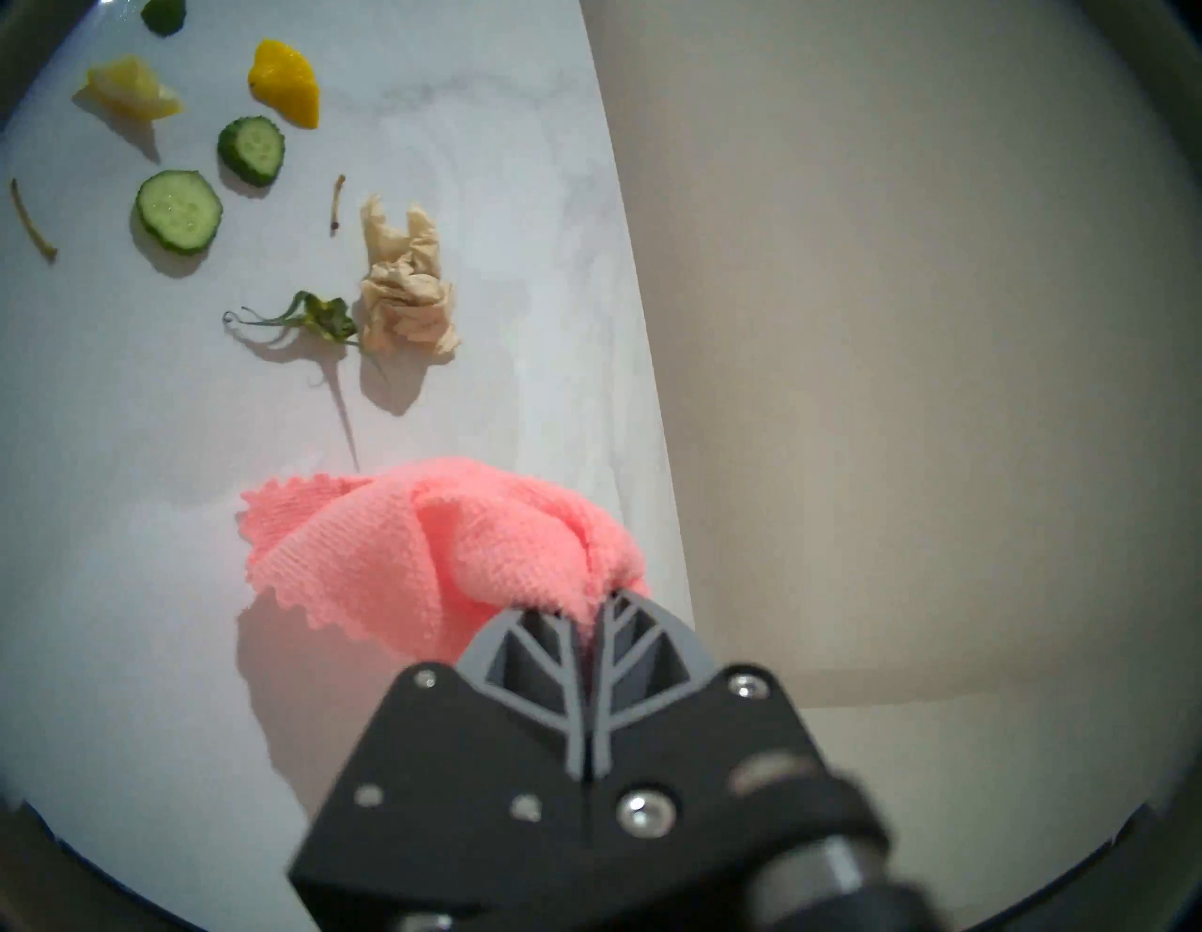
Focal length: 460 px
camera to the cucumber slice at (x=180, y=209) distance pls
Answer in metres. Around 0.110 m.
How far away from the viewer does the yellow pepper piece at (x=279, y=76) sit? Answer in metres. Around 0.139 m.
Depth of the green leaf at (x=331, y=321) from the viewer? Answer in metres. Around 0.165 m.
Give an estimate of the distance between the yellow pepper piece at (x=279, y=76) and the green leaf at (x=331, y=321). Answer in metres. Around 0.101 m.
